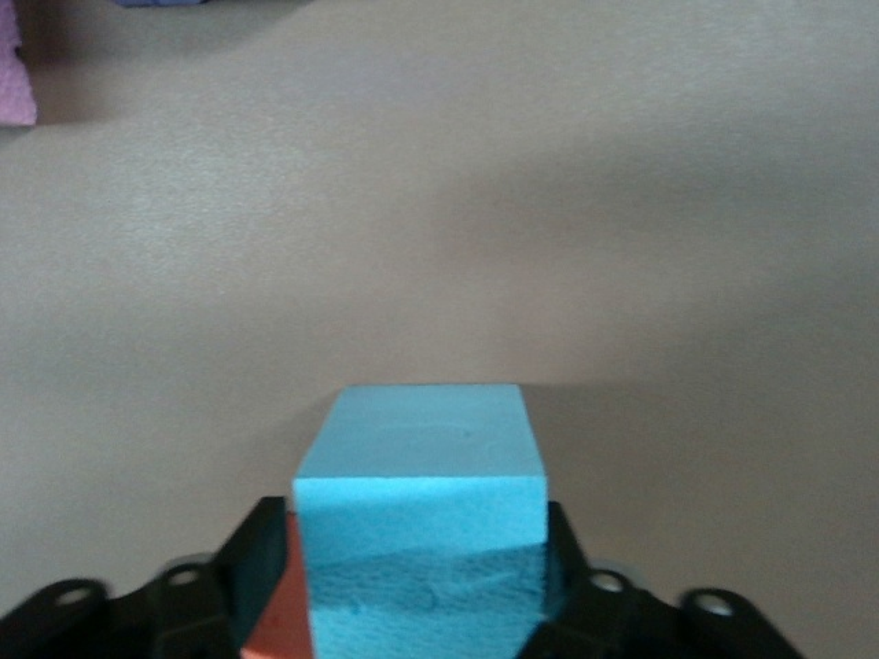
Q1. What distance is the light blue cube at <419, 514> from the robot's fingertips? Report lengths in cm. Roughly is fine.
A1. 5 centimeters

